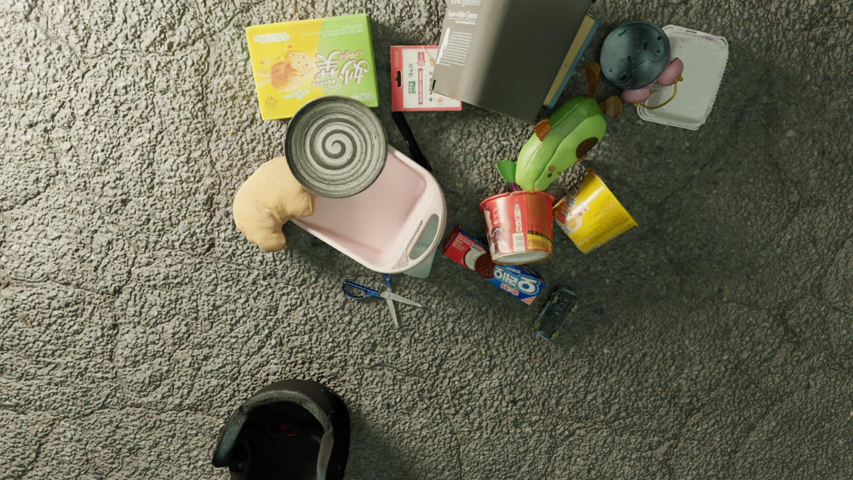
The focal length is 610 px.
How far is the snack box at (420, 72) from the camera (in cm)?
109.3
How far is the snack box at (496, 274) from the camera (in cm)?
119.1
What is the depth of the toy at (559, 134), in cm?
107.4
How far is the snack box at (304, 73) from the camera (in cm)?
106.6
